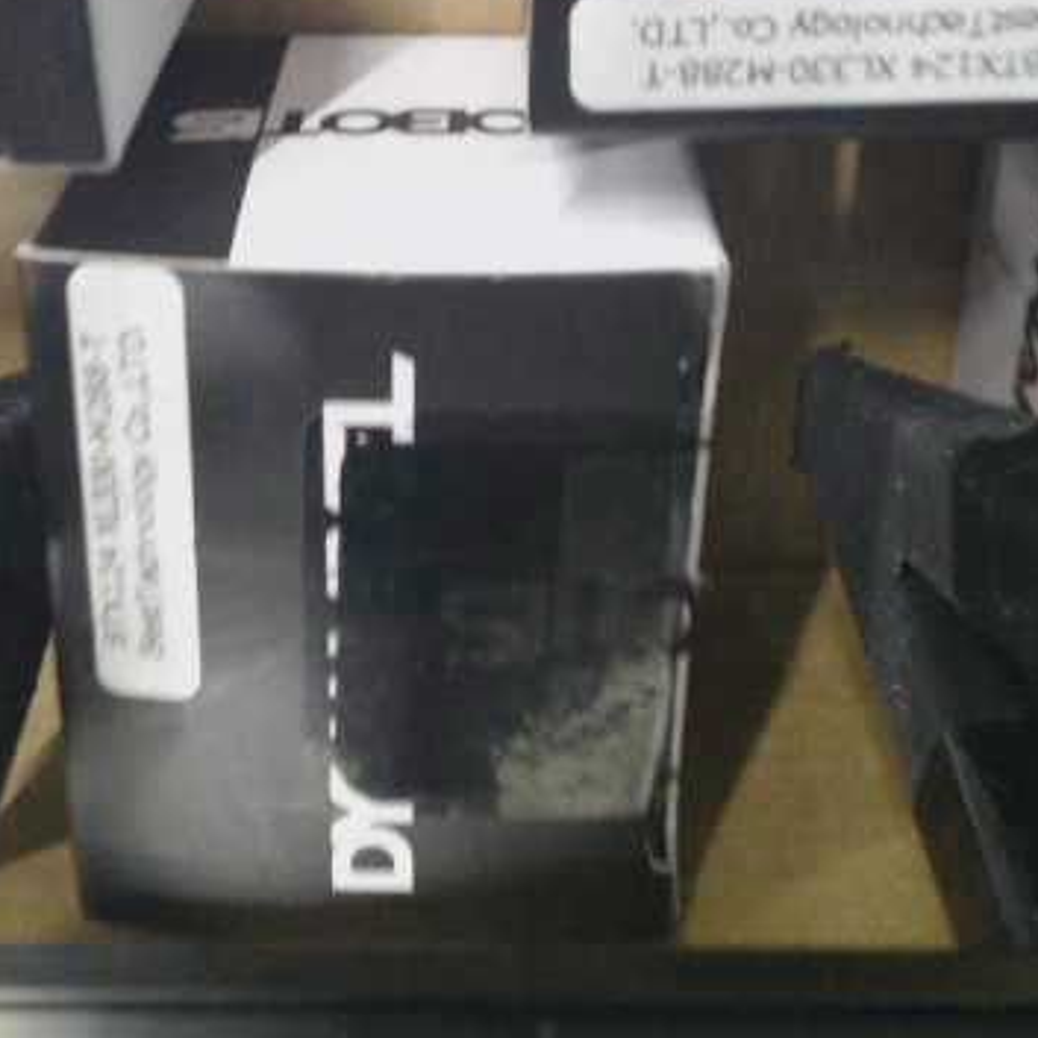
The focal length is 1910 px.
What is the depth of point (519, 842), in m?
0.145
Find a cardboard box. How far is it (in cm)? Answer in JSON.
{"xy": [377, 348], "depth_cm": 12.8}
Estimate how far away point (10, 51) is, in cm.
11.6
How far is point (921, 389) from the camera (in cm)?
14.0
